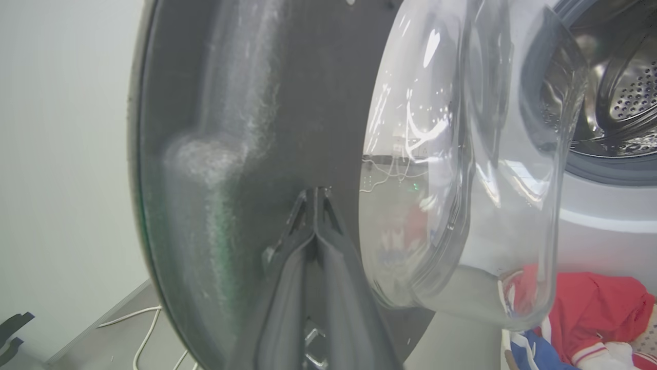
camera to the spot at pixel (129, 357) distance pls roughly 686 millimetres
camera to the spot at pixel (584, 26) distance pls roughly 325 millimetres
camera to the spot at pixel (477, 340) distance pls roughly 511 millimetres
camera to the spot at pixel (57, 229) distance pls roughly 572 millimetres
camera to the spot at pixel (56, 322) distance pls roughly 620 millimetres
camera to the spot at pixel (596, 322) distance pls roughly 398 millimetres
